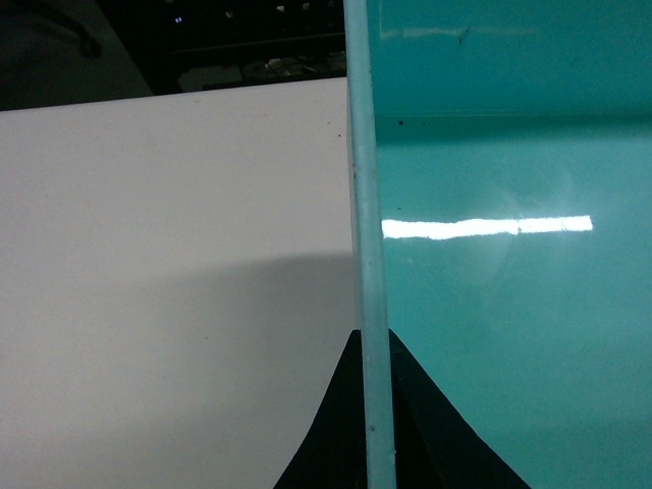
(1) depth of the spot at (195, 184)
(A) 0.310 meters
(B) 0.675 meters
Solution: (A)
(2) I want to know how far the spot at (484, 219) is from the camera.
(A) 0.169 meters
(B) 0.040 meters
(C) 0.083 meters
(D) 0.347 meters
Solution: (A)
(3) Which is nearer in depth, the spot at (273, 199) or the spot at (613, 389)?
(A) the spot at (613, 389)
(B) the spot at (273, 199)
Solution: (A)
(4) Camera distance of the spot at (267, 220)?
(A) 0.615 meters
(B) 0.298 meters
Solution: (B)
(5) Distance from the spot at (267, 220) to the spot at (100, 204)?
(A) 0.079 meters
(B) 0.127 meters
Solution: (B)
